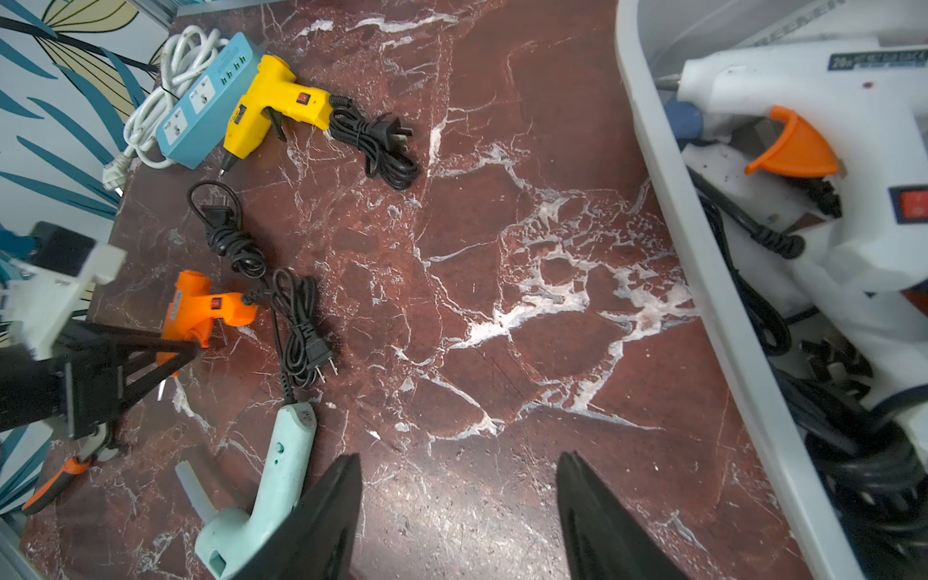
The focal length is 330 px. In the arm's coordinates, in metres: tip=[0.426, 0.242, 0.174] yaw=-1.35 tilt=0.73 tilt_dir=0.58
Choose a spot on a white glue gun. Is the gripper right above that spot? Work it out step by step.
White glue gun: pixel (833, 93)
Going straight down, the gripper lands at: (523, 405)
Offset right in the picture ≈ 0.149 m
Offset up in the picture ≈ 0.136 m
Picture right, in the arm's axes = (cos(yaw), sin(yaw)) = (cos(-1.35), sin(-1.35)) = (0.219, -0.976)
Picture up, in the arm's axes = (-sin(yaw), cos(yaw)) = (0.976, 0.219)
Move = offset right · picture right + offset up · picture up = 0.149 · (0.219, -0.976) + 0.136 · (0.976, 0.219) = (0.165, -0.116) m
Goal = tip + move = (0.426, 0.242) + (0.165, -0.116) = (0.591, 0.126) m
Distance to move = √(0.165² + (-0.116)²) = 0.202 m
Lined up (within 0.02 m)? 0.202 ≥ 0.02, so no
